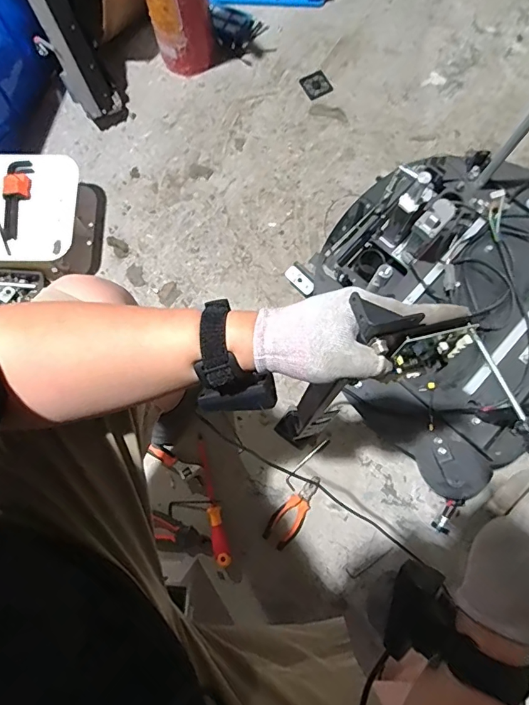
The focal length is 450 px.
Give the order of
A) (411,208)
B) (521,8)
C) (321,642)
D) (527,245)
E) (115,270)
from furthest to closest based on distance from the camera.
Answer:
(521,8) → (115,270) → (527,245) → (411,208) → (321,642)

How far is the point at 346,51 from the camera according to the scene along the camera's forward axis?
1.14m

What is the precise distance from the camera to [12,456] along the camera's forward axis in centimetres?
40.4

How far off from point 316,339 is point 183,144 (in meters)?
0.91

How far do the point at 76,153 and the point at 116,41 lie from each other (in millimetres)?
324

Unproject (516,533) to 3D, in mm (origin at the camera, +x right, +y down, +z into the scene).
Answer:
(173, 124, 305)

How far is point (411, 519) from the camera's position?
89.2 cm

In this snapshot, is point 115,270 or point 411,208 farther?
point 115,270

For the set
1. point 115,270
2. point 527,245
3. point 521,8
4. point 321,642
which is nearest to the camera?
point 321,642

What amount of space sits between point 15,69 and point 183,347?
112.3cm

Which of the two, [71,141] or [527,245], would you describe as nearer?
[527,245]

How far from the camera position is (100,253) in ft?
3.33

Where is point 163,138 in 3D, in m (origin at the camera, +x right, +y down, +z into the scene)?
(-0.245, -0.517, 1.078)

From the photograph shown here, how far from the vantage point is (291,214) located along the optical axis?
3.400ft

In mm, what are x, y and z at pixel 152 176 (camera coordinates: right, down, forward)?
(-265, -416, 1056)

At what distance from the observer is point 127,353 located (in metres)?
0.35

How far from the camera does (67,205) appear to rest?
36.34 inches

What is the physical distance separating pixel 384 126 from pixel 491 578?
1.04 m

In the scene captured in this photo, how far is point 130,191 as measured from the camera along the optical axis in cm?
105.0

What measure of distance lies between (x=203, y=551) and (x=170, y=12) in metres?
1.12

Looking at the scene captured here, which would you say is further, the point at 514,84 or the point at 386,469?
the point at 514,84

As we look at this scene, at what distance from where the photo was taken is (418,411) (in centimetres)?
77.3

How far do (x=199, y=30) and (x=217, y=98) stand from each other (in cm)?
14.1
